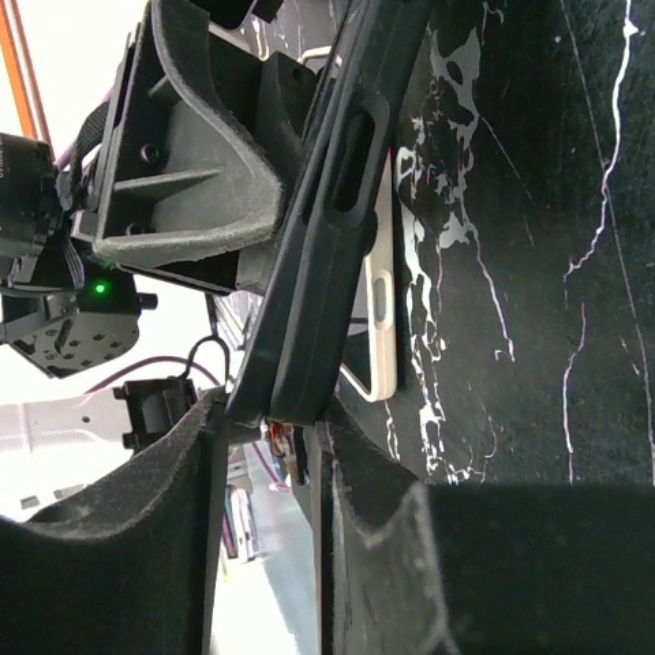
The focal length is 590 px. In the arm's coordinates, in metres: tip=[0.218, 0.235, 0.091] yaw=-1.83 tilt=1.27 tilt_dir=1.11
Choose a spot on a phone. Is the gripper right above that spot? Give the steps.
Phone: at (370, 344)
Where the gripper would land: (537, 341)
Offset right in the picture ≈ -0.077 m
Offset up in the picture ≈ -0.059 m
Picture right, in the arm's axes = (cos(yaw), sin(yaw)) = (cos(-1.83), sin(-1.83)) = (-0.256, -0.967)
Picture up, in the arm's axes = (-sin(yaw), cos(yaw)) = (0.967, -0.256)
Move = offset right · picture right + offset up · picture up = -0.077 · (-0.256, -0.967) + (-0.059) · (0.967, -0.256) = (-0.037, 0.090) m
New position = tip + move = (0.218, 0.235) + (-0.037, 0.090) = (0.181, 0.325) m
Distance to move = √((-0.037)² + 0.090²) = 0.097 m
Lined up (within 0.02 m)? 0.097 ≥ 0.02, so no
